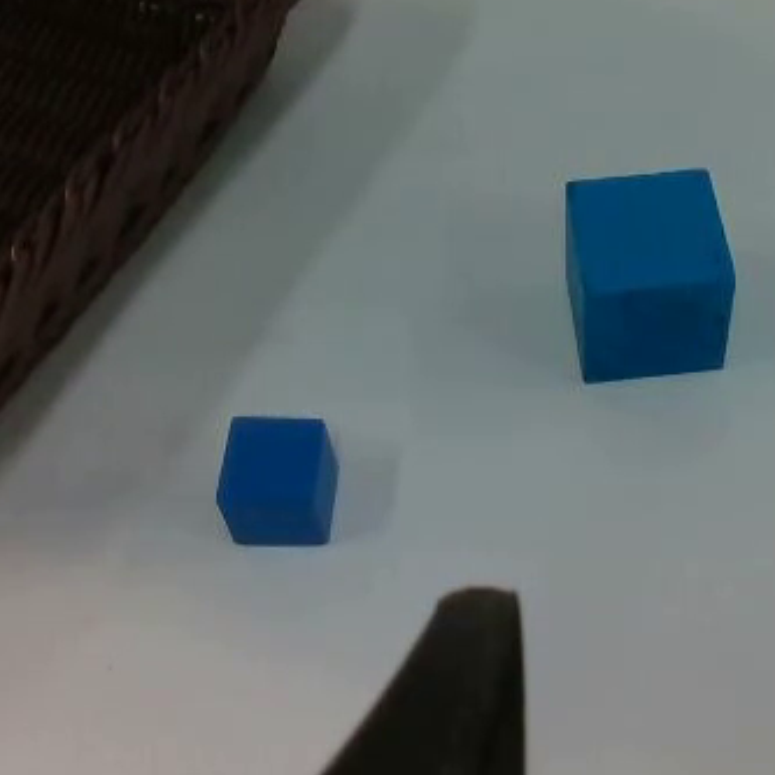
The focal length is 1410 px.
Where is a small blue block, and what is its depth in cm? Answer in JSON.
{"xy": [278, 480], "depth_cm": 42.4}
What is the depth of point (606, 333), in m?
0.465
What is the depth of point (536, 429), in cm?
47.2
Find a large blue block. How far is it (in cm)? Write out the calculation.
Location: (650, 275)
Endpoints: (641, 176), (660, 375)
Apparent size = √((660 − 641)² + (375 − 176)²) = 200 px
Actual size ≈ 6.8 cm
Depth = focal length × actual size / apparent size = 1410 × 6.8 / 200 = 47.9 cm
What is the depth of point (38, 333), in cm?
44.6
